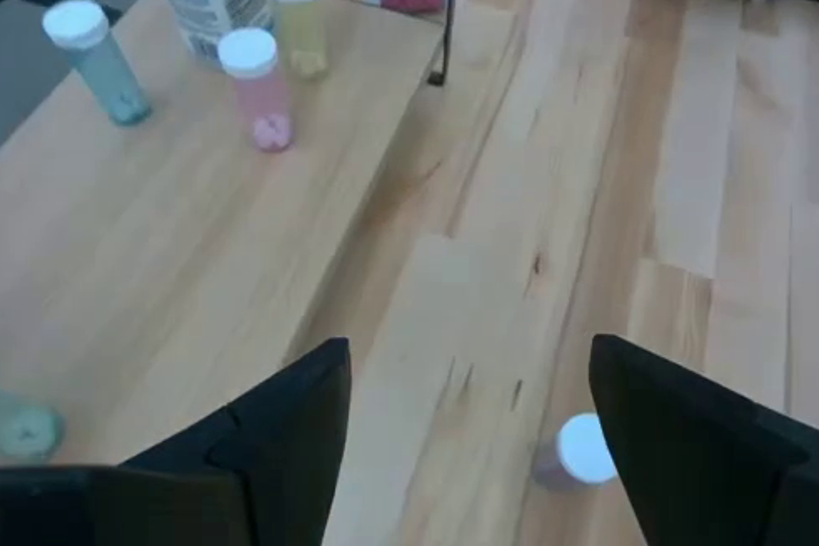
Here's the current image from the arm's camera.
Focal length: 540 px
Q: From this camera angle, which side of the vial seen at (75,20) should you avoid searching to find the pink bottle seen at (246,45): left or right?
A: left
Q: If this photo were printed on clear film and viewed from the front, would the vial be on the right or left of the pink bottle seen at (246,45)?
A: left
